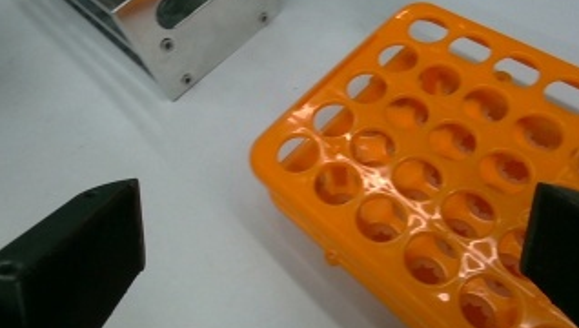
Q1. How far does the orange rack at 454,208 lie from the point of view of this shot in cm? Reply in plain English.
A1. Looks like 14.6cm.

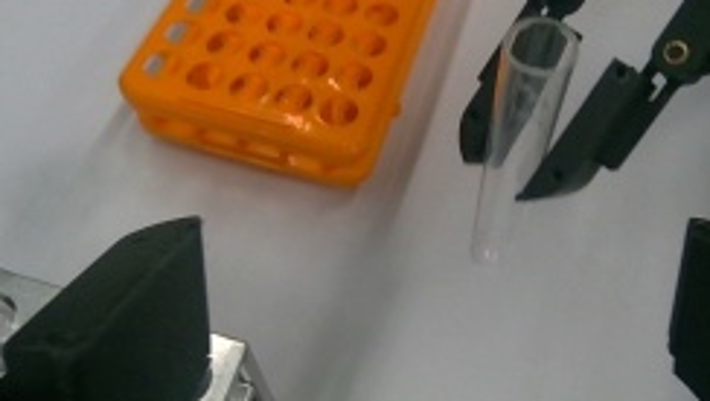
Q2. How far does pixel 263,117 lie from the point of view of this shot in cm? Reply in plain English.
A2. Looks like 28.9cm.

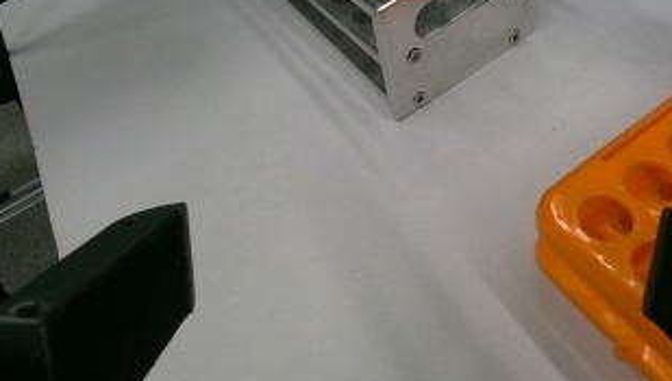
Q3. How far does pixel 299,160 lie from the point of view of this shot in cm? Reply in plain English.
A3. Looks like 26.8cm.

